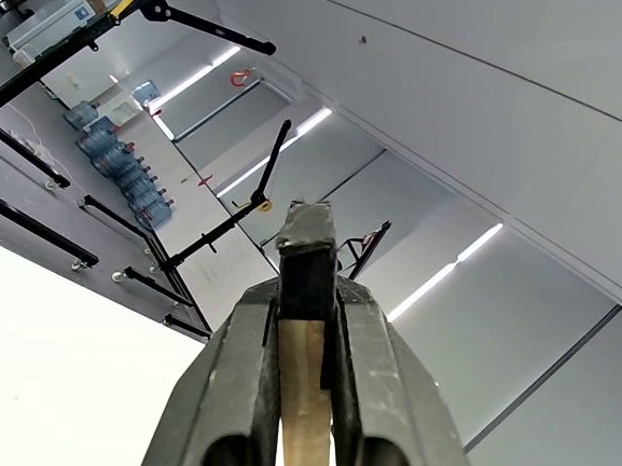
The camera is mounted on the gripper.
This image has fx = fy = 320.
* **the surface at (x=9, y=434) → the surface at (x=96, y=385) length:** 4.3 inches
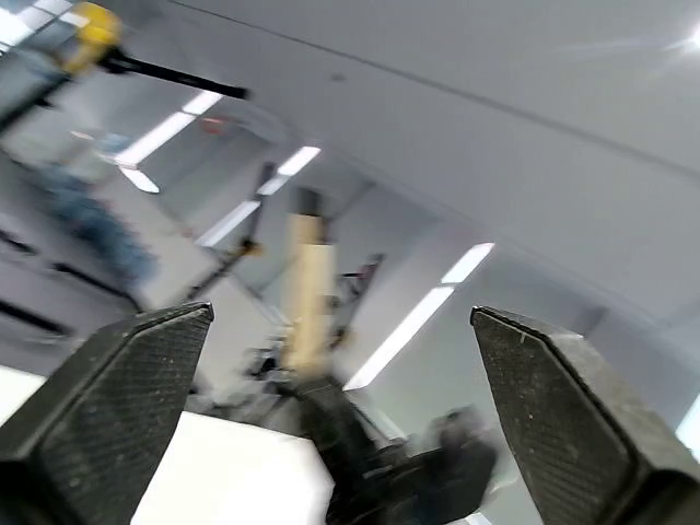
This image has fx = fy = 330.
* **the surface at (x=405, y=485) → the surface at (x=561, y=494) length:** 4.4 inches
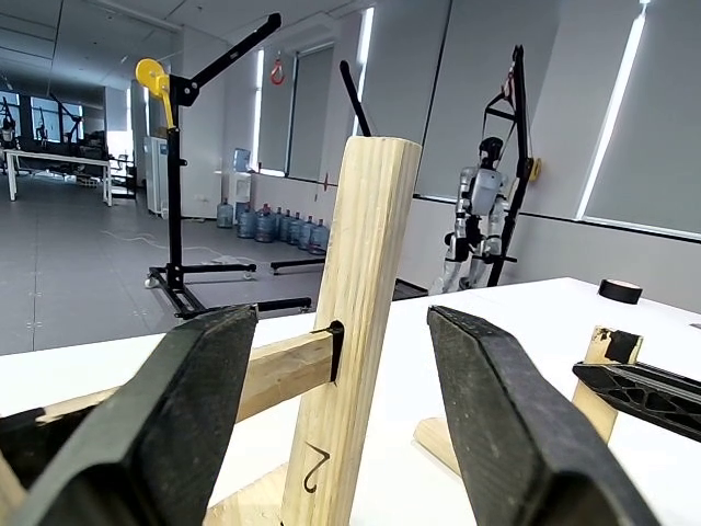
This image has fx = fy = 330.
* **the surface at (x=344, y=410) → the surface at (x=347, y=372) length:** 0.7 inches
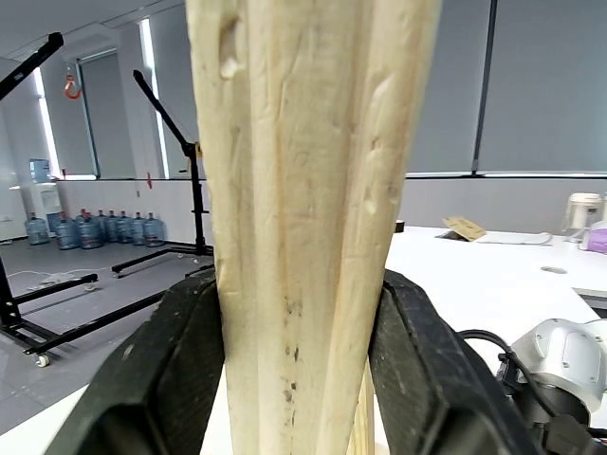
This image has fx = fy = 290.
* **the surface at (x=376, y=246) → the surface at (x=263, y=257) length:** 1.0 inches
